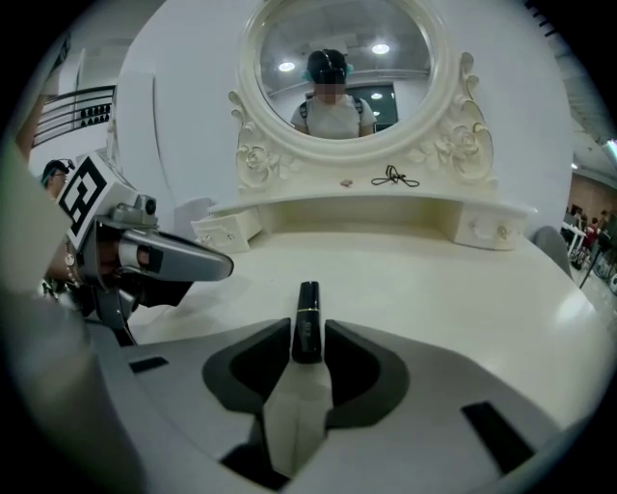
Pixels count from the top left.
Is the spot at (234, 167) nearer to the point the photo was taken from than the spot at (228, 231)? No
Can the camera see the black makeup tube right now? Yes
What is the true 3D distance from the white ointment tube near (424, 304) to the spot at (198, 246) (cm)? No white ointment tube in this image
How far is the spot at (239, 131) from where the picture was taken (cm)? 32.4cm
